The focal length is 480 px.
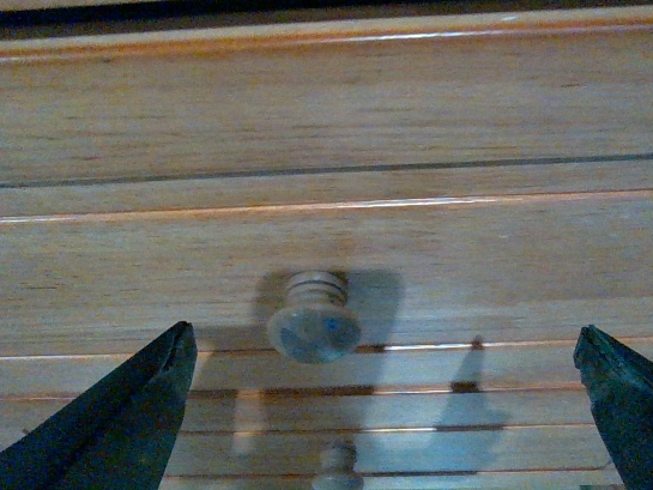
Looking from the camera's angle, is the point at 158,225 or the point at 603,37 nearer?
the point at 603,37

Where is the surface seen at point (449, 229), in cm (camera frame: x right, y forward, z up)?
(2.8, 10.9, 0.4)

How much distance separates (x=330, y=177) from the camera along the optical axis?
98mm

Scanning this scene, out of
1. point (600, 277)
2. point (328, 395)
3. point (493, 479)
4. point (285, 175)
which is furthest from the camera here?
point (493, 479)

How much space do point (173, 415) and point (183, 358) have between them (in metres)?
0.011

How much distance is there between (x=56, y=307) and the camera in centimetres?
13.5

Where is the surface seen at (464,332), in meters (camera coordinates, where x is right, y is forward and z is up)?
(0.042, 0.145, -0.027)

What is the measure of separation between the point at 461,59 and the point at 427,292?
0.067m

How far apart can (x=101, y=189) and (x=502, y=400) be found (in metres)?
0.162

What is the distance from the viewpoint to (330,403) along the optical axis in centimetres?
19.2

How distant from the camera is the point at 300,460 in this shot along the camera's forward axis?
242 mm

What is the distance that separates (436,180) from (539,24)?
0.113 ft

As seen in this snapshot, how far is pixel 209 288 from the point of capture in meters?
0.126

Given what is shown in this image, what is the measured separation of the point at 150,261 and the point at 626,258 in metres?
0.118

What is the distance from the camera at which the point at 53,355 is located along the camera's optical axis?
156 millimetres

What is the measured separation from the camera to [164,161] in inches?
3.71

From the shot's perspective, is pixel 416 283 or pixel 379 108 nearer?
pixel 379 108

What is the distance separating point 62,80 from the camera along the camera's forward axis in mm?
81

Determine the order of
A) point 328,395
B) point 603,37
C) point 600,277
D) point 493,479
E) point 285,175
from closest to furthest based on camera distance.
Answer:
point 603,37 → point 285,175 → point 600,277 → point 328,395 → point 493,479

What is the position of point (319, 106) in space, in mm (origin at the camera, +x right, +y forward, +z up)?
(-1, 84, 24)

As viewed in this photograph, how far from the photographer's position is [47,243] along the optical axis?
115 millimetres

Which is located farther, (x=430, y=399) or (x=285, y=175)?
(x=430, y=399)

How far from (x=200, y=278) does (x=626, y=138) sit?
0.100m
